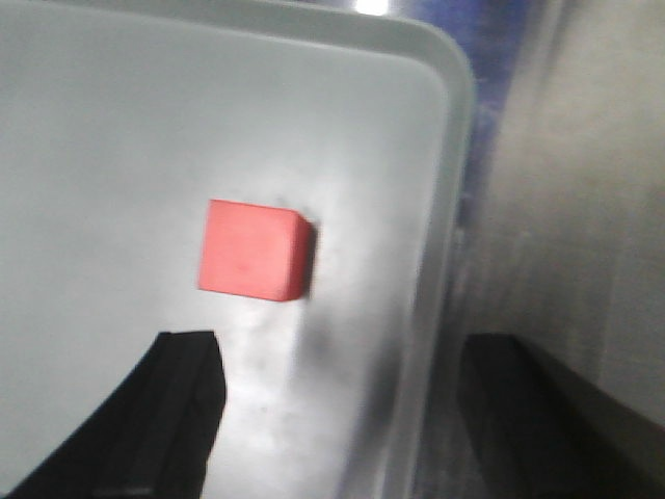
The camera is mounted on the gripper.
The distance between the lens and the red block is 20.0 cm.
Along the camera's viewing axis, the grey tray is 25.1 cm out.
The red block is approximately 4.4 cm in width.
